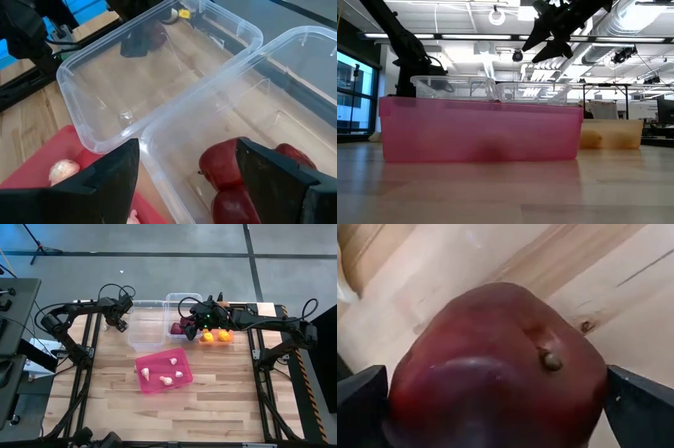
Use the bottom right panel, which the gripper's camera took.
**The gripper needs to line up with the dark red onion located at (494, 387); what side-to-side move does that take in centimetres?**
0.4 cm to the left

